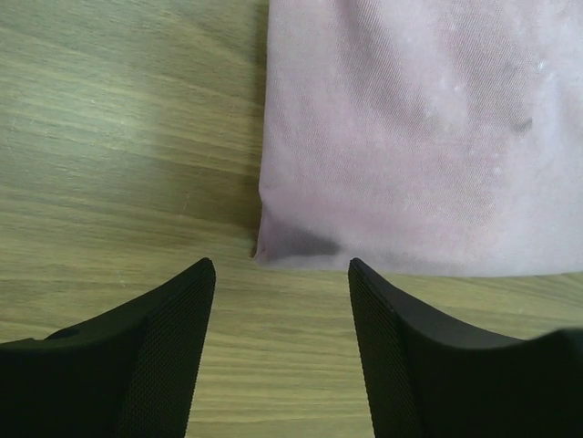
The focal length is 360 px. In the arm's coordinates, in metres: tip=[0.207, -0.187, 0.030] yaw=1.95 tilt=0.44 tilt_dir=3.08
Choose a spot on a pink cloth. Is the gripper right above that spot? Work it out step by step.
Pink cloth: pixel (424, 143)
Where the gripper would land: (273, 239)
Error right in the picture ≈ 0.069 m
Error up in the picture ≈ 0.040 m
Picture right, in the arm's axes = (cos(yaw), sin(yaw)) = (cos(1.95), sin(1.95)) = (-0.370, 0.929)
Picture up, in the arm's axes = (-sin(yaw), cos(yaw)) = (-0.929, -0.370)
Move = error right · picture right + error up · picture up = 0.069 · (-0.370, 0.929) + 0.040 · (-0.929, -0.370) = (-0.063, 0.049) m
New position = tip + move = (0.207, -0.187) + (-0.063, 0.049) = (0.144, -0.138) m
Length of the move = √((-0.063)² + 0.049²) = 0.080 m
Lined up (within 0.02 m)? 0.080 ≥ 0.02, so no
